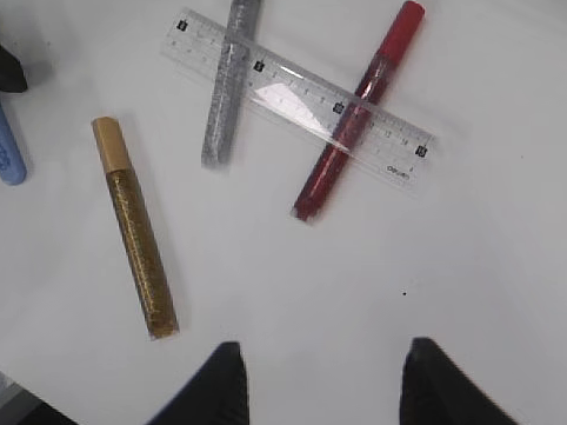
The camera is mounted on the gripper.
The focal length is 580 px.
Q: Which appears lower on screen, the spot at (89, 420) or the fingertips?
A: The spot at (89, 420)
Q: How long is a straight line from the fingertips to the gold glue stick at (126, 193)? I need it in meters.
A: 0.24 m
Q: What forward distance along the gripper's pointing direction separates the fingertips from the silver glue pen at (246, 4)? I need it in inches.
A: 10 in
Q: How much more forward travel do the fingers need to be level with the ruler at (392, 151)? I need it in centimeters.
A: 19 cm
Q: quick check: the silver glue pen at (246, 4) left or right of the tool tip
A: Left
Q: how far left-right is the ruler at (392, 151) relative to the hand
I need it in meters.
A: Right by 0.04 m
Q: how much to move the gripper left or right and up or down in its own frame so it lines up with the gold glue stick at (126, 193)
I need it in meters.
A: Left by 0.11 m and down by 0.04 m
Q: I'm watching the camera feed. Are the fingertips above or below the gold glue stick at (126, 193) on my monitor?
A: Below
